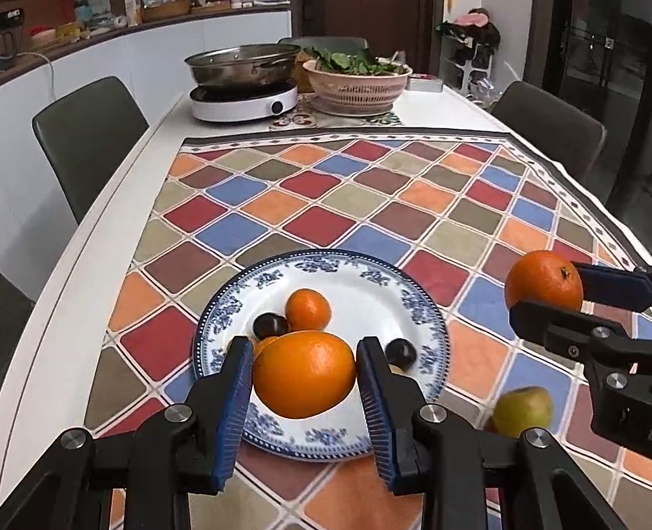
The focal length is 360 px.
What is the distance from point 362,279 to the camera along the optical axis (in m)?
0.358

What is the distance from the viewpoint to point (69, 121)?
619 millimetres

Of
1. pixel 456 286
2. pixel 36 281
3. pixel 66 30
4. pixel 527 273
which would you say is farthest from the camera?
pixel 66 30

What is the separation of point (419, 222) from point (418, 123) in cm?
39.7

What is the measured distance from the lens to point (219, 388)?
86 millimetres

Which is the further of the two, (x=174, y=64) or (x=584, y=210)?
(x=174, y=64)

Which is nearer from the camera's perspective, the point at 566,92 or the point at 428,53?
the point at 566,92

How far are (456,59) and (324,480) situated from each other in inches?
91.05

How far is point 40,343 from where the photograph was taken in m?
0.286

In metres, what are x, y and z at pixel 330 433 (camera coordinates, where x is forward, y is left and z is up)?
(0.238, -0.005, -0.121)

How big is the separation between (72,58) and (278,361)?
1510 mm

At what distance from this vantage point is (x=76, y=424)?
0.228 metres

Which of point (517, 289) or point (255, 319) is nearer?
point (517, 289)

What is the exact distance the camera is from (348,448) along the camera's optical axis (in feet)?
0.745

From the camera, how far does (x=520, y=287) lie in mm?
145

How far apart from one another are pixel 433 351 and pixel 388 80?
578 millimetres

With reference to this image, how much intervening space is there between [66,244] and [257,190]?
939 mm

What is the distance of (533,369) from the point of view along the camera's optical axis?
0.284 metres

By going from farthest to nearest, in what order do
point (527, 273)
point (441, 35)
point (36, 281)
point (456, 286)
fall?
point (441, 35), point (36, 281), point (456, 286), point (527, 273)

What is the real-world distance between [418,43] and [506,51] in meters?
0.642

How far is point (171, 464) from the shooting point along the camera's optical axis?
0.191 feet

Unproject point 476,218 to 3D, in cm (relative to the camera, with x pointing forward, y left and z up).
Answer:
(46.0, -20.6, 6.2)

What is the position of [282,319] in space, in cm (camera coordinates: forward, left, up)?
(29.9, 3.6, -4.6)
